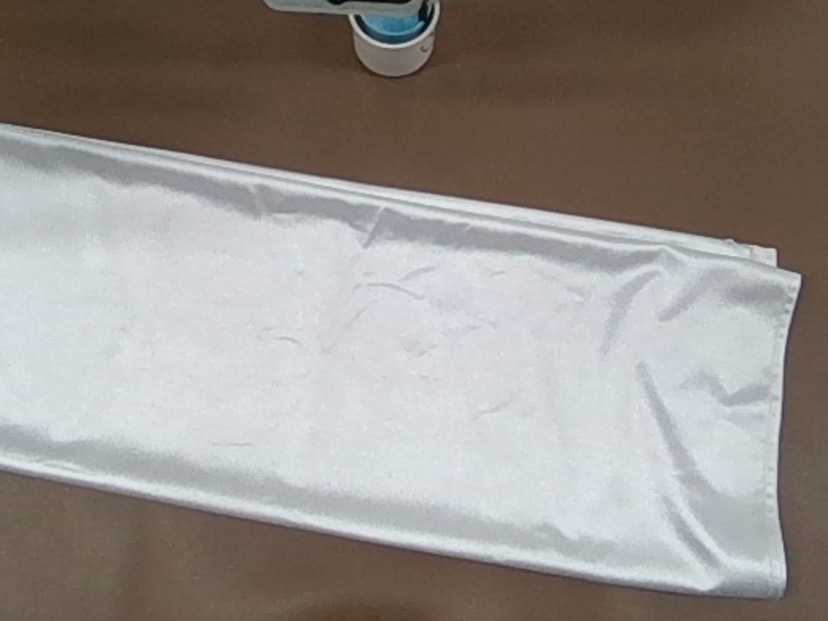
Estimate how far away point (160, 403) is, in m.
1.033
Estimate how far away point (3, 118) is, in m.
1.127
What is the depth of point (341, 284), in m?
1.065
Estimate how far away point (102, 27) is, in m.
1.181
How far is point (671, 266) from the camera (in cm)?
105.0
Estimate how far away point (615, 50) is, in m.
1.155
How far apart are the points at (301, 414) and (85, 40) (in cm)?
48.2
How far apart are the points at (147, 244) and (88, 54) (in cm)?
23.6
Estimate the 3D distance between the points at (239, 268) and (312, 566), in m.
0.296
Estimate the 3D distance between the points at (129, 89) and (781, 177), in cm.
70.2
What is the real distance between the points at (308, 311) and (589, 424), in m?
0.296
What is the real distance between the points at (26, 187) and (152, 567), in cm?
40.8
